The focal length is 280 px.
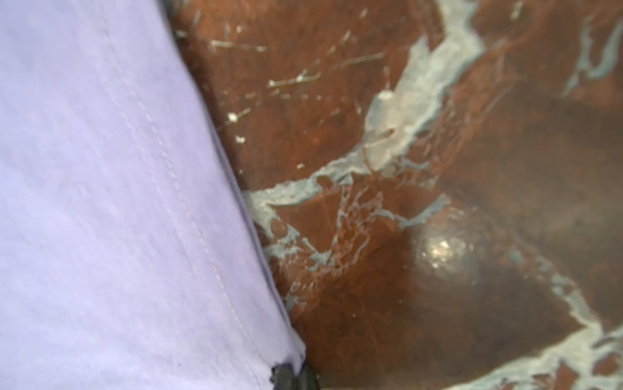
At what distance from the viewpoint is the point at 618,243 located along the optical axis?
0.07 metres

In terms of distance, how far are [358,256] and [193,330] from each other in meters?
0.06

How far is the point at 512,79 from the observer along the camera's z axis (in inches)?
2.60

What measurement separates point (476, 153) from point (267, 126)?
0.165ft

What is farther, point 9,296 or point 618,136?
point 9,296

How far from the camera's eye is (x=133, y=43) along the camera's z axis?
0.07 metres

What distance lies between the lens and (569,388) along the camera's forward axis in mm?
85

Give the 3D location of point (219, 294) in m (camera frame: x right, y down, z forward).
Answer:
(-0.029, 0.029, 0.087)

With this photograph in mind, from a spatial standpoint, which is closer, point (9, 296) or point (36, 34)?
point (36, 34)

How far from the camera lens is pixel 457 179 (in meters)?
0.07

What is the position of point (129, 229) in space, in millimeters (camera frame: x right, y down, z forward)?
(-55, 10, 83)

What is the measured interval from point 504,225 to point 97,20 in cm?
11.0

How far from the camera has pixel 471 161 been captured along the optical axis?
71mm

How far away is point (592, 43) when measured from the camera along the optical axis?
6.3 cm

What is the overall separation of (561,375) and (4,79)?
0.569 ft

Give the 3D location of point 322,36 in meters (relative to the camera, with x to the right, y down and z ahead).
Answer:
(0.002, -0.033, 0.067)

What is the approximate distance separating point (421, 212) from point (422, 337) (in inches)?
1.46

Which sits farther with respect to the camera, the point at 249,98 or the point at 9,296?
the point at 9,296

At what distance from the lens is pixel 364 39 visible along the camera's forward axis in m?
0.07

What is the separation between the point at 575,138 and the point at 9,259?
16.5 centimetres

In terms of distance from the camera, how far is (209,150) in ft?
0.24
